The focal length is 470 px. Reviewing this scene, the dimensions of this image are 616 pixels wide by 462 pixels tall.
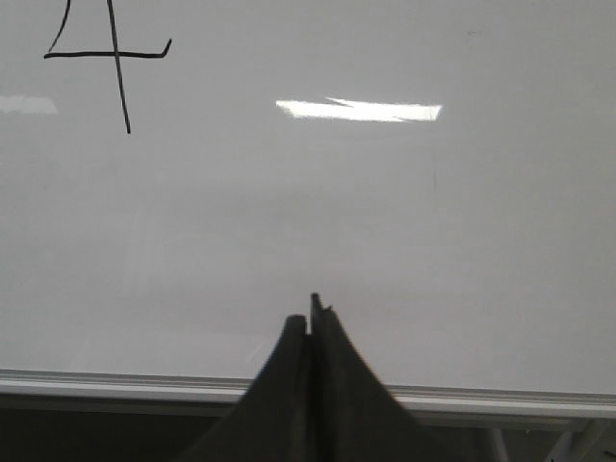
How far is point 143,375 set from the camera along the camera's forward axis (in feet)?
1.165

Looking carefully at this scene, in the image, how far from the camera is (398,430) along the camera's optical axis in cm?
6.7

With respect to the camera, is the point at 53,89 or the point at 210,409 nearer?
the point at 53,89

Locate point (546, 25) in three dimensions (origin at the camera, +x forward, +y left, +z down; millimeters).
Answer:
(302, -152, -123)

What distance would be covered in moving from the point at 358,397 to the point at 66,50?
32.6 centimetres

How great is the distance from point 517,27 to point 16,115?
336mm

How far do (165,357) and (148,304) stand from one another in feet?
0.139

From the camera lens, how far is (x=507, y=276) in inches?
12.87

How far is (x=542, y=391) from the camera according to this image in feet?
1.113

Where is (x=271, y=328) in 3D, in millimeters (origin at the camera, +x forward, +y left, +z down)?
(346, 24, 79)

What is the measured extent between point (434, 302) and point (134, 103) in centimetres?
24.7

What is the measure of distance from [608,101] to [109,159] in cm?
33.3

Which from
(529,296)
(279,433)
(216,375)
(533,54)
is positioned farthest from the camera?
(216,375)

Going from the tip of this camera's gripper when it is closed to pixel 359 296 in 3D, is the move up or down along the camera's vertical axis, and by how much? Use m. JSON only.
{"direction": "down", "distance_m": 0.023}

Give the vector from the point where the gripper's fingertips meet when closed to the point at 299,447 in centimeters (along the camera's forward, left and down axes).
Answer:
(-5.1, 0.4, -0.1)

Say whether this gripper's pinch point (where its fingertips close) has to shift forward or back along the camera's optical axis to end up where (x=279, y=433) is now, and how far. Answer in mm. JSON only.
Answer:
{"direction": "back", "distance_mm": 49}

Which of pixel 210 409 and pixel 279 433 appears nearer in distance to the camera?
pixel 279 433

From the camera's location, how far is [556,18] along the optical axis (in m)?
0.302

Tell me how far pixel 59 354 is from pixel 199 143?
0.190m

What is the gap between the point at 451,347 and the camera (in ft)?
1.107

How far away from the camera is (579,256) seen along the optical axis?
322 mm

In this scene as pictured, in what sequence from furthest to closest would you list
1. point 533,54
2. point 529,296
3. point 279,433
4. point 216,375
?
point 216,375, point 529,296, point 533,54, point 279,433

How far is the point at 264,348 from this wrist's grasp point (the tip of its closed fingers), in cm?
24.4

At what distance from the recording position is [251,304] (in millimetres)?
343

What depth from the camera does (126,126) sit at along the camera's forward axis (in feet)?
1.066

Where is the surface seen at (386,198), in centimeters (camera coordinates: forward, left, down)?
(32.3, -5.6, -1.4)

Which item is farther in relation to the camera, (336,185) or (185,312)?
(185,312)
